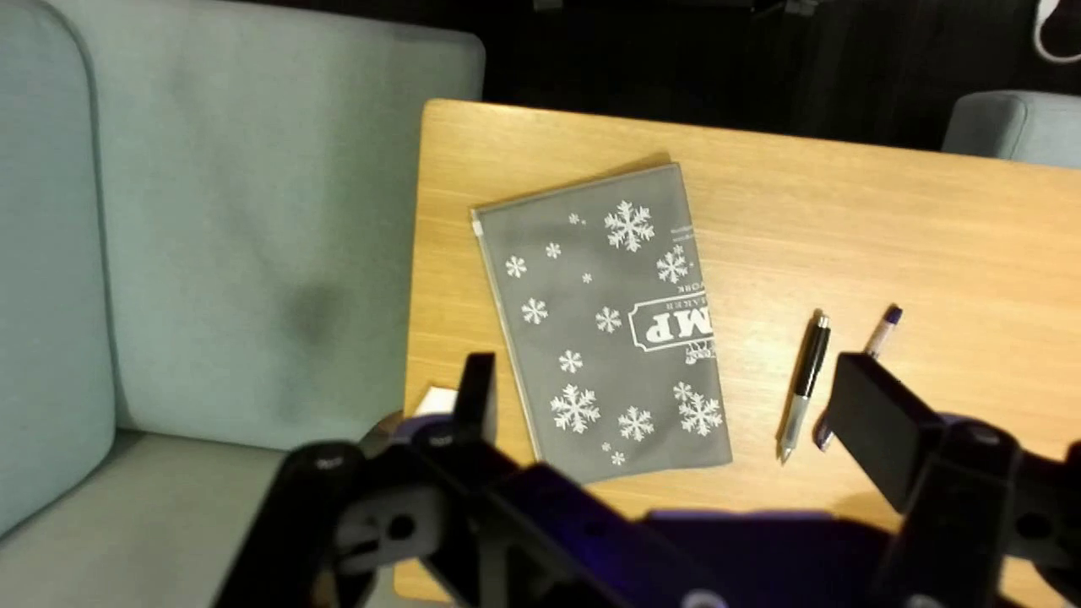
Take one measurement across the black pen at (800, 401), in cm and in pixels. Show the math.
Physical size ~ 14.1 cm
Opposite edges: (785, 462), (822, 313)
Size in the image = sqrt((822 - 785)**2 + (462 - 313)**2) = 154 px
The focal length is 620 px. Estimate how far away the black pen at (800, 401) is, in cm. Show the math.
Depth = focal length * physical size / size in the image = 620 * 14.1 / 154 = 56.8 cm
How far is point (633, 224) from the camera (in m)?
0.513
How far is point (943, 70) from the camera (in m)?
1.129
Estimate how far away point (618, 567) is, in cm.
7.5
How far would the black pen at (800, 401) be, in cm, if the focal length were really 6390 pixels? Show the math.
Depth = focal length * physical size / size in the image = 6390 * 14.1 / 154 = 585.1 cm
